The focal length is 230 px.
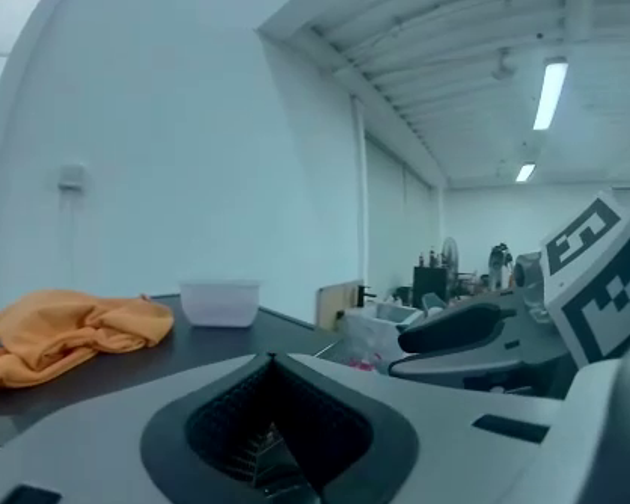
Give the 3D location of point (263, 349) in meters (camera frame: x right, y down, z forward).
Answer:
(-0.075, 0.149, 0.325)

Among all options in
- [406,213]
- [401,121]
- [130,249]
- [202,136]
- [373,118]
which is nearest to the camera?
[130,249]

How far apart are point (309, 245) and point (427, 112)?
240.0 cm

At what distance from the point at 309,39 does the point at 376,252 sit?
78.99 inches

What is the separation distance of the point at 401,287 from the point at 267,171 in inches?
94.83

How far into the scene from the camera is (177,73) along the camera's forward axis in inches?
28.85

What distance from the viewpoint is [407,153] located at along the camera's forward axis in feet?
9.46

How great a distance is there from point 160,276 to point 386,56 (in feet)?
7.77

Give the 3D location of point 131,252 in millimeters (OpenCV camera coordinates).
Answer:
(-684, 10, 687)

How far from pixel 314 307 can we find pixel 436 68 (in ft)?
7.76

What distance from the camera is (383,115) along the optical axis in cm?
229.3

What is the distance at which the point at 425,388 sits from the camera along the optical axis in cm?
7.7

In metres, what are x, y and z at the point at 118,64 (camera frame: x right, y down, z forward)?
(-0.757, -0.770, 0.530)

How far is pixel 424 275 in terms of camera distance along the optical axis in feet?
8.24

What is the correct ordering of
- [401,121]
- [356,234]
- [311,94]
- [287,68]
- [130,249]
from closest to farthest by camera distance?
1. [130,249]
2. [287,68]
3. [311,94]
4. [356,234]
5. [401,121]

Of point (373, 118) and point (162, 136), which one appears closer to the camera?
point (162, 136)

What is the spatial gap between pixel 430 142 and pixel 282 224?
3128mm

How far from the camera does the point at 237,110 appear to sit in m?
1.00

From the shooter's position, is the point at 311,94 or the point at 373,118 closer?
the point at 311,94

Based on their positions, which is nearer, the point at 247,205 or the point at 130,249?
the point at 130,249

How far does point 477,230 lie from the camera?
3687mm

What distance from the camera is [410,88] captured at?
2.04 m

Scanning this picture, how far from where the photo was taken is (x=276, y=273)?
1.27 meters
